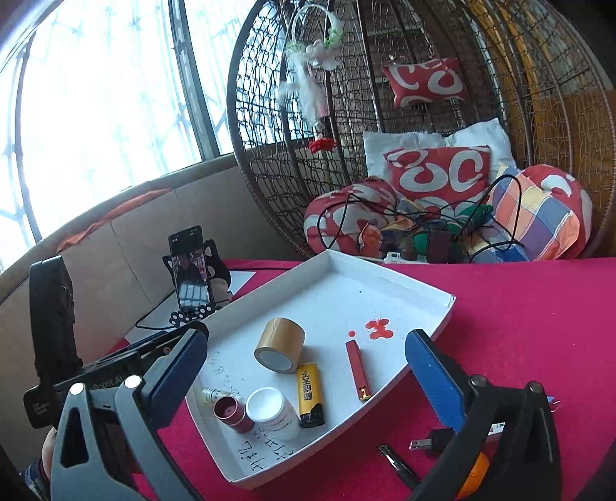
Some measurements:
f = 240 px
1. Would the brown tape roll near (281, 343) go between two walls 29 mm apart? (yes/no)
No.
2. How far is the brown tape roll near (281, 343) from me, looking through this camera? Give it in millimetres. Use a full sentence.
In camera coordinates, the brown tape roll near (281, 343) has a depth of 249 mm.
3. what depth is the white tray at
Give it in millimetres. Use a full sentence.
The range from the camera to the white tray is 380 mm.
